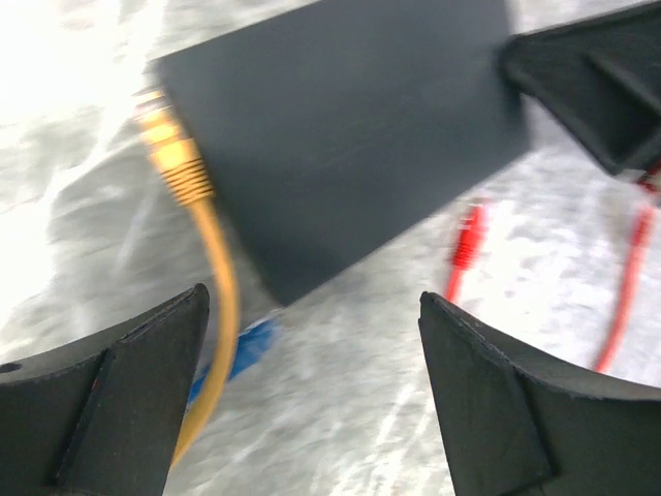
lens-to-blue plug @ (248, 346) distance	17.9 cm.
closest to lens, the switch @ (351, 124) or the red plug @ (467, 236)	The switch.
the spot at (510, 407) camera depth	7.6 cm.
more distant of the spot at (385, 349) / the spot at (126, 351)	The spot at (385, 349).
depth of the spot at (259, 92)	13.8 cm.
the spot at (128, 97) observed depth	14.5 cm.
